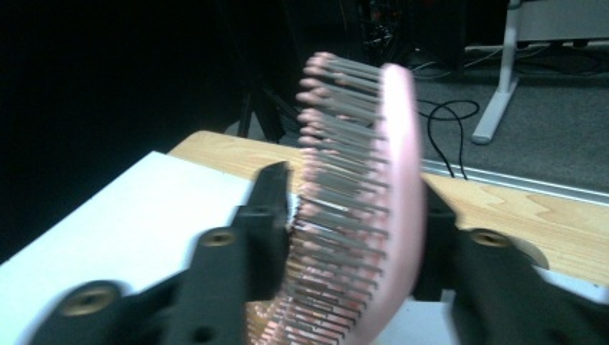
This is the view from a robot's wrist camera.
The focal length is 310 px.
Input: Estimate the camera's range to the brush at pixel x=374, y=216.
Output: 7.0 centimetres.
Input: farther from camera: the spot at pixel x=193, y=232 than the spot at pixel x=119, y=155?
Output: No.
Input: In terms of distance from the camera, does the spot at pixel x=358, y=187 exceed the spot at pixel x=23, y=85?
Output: No.
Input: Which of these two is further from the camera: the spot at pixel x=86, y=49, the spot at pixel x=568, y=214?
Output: The spot at pixel x=86, y=49.
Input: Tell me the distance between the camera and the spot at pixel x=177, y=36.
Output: 120.8 centimetres.
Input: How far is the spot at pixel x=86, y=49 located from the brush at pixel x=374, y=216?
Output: 120.5 centimetres.
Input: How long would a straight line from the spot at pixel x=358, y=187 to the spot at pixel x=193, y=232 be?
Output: 33.5 centimetres.
